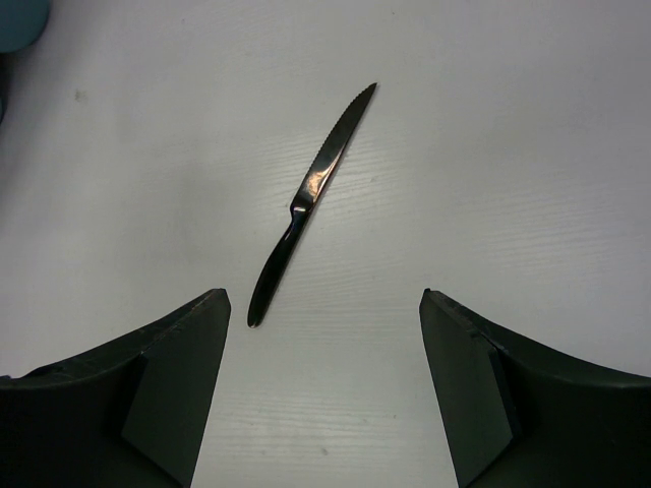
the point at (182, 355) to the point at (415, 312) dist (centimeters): 21.3
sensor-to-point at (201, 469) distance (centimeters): 34.0
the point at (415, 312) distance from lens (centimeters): 28.8
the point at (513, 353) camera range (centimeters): 8.3
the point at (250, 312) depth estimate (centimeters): 32.9
